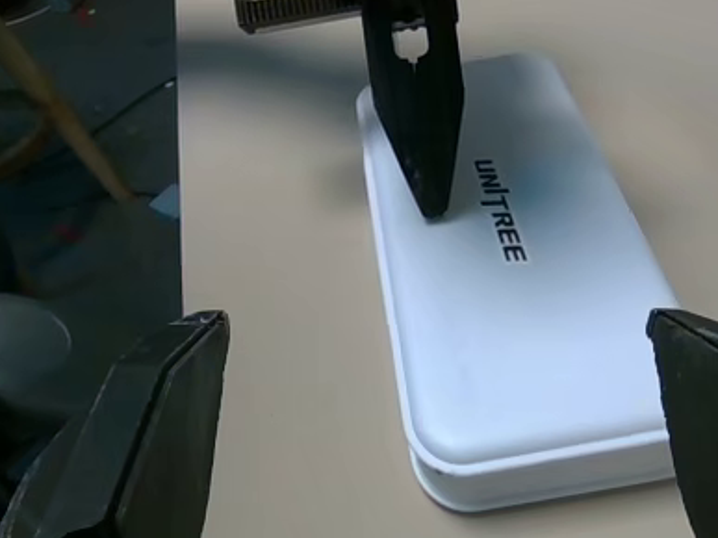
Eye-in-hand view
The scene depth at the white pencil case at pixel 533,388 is 20 cm.
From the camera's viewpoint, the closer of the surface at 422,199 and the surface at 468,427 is the surface at 468,427.
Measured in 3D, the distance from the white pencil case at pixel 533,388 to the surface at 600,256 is 6 cm.
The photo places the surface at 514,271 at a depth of 24 cm.
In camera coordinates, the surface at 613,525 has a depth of 19 cm.
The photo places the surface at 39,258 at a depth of 150 cm.
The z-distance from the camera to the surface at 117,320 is 135 cm.
